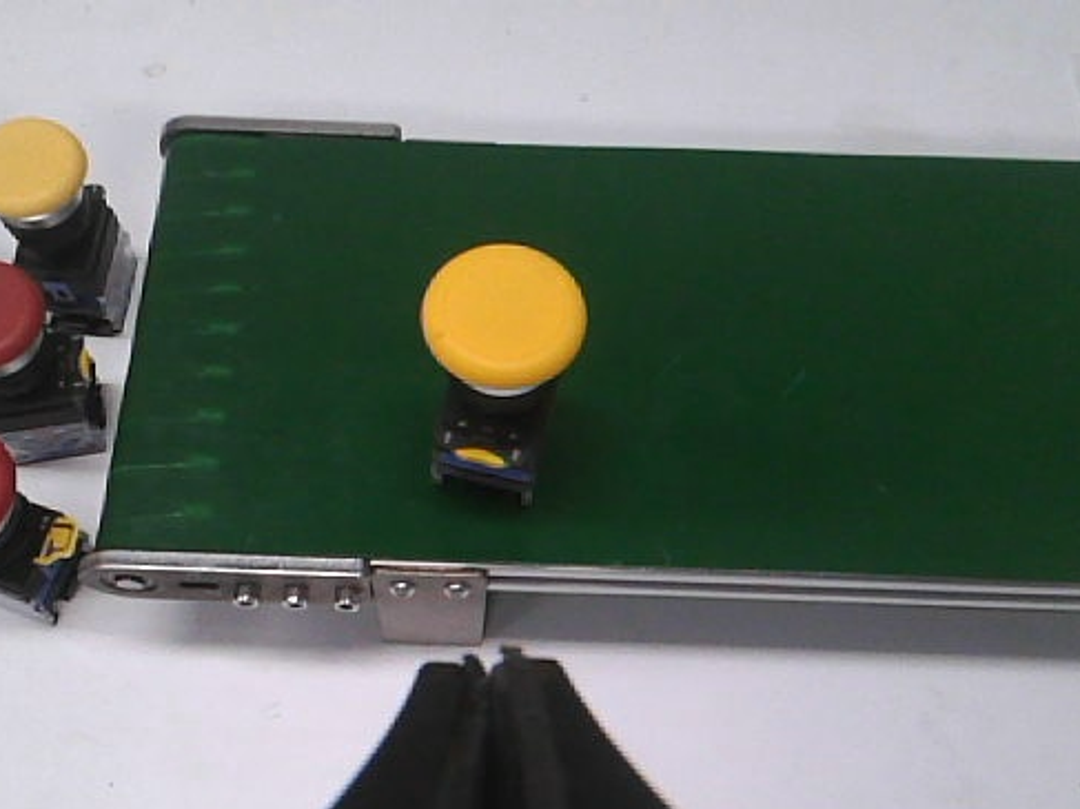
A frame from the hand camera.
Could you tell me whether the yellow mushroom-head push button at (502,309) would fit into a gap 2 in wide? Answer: yes
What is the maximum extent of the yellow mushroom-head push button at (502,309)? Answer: 2.5 in
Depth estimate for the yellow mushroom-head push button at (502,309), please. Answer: 10.5 in
